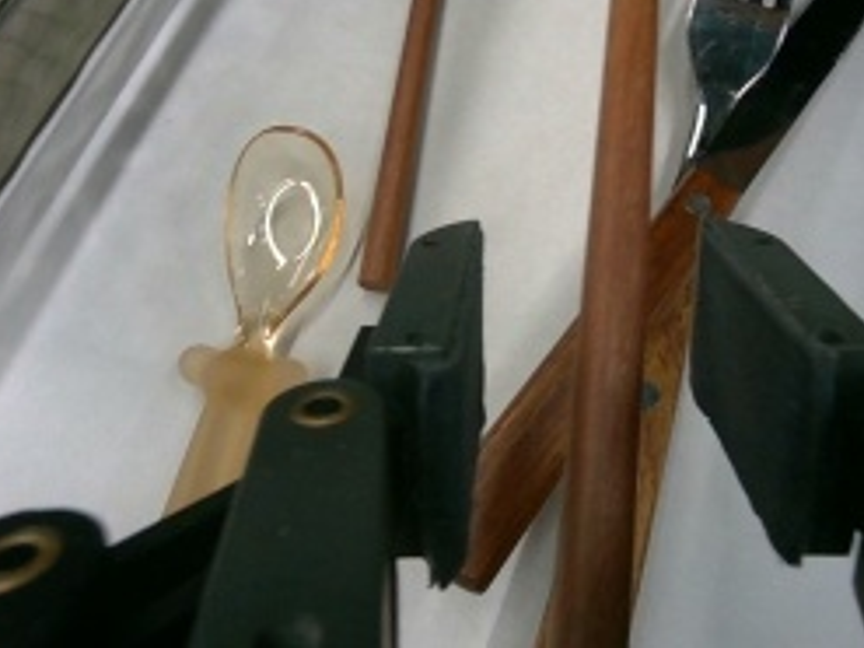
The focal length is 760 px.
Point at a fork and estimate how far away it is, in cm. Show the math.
Pixel: (736, 5)
Edges: (690, 37), (765, 67)
Size in the image = sqrt((765 - 690)^2 + (67 - 37)^2) = 81 px
True size: about 2.0 cm
Distance from the camera = focal length * true size / size in the image = 760 * 2.0 / 81 = 18.8 cm
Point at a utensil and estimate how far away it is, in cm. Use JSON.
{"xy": [285, 218], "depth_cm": 18.2}
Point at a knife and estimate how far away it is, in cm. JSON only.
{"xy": [526, 443], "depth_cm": 14.0}
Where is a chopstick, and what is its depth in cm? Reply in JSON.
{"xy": [418, 57], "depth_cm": 19.4}
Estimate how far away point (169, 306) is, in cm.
17.3
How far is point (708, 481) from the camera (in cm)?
16.2
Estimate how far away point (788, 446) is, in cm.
7.1
